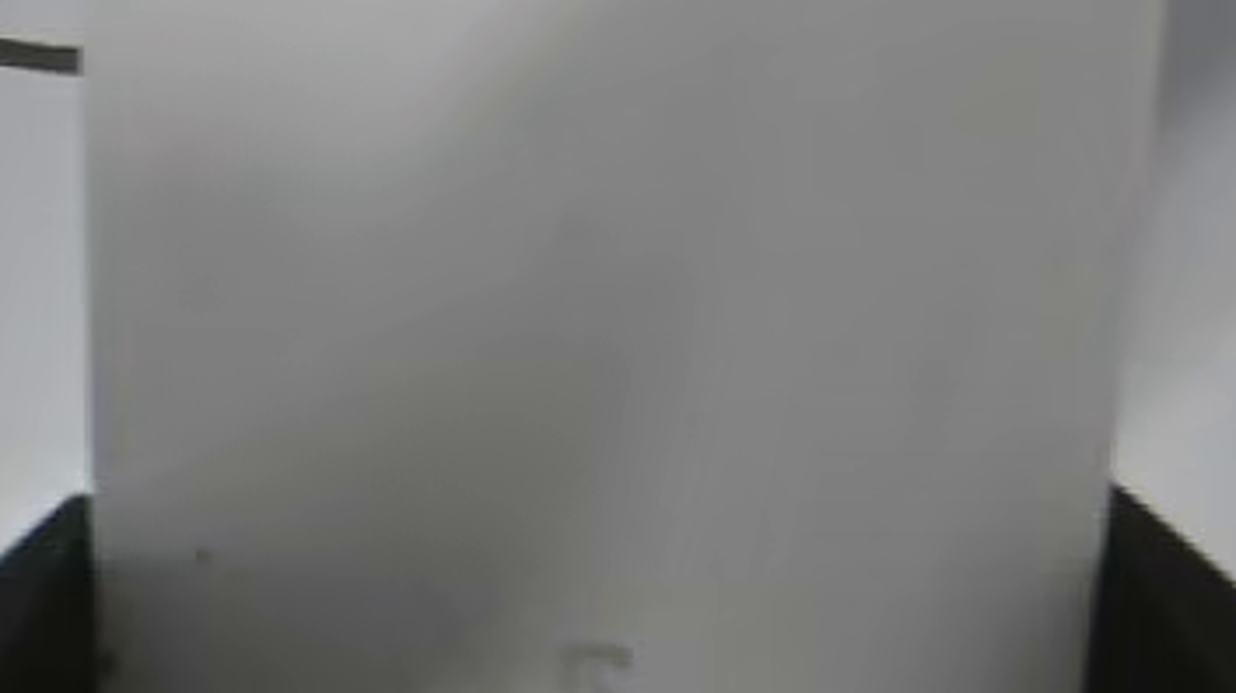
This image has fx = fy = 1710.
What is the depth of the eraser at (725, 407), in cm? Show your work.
Real size ≈ 6.1 cm
Edges: (92, 407), (1111, 407)
Size in pixels = 1111 - 92 = 1019 px
Depth = focal length * real size / size in pixels = 1710 * 6.1 / 1019 = 10.2 cm
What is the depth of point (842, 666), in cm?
10.6
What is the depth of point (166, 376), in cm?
10.2
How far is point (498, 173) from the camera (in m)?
0.10
